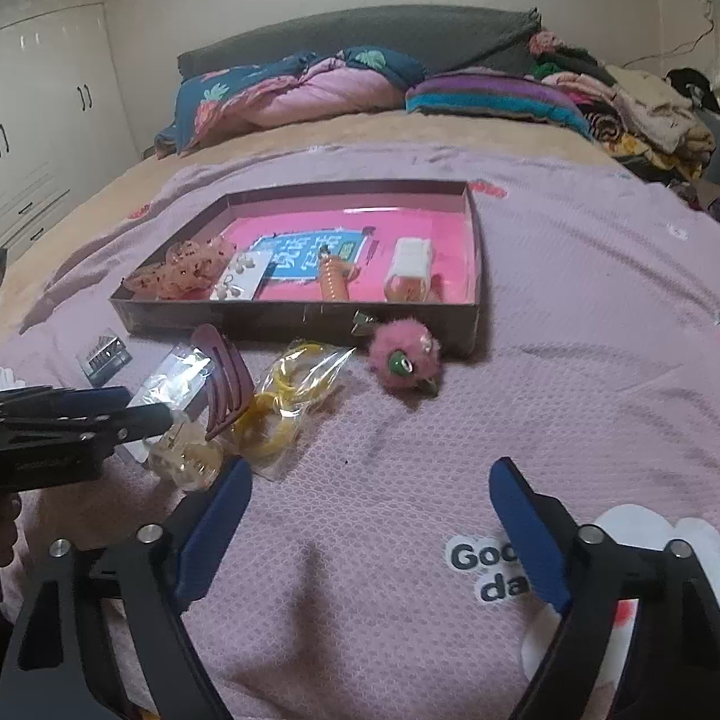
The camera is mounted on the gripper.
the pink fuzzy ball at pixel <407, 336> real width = 39 millimeters.
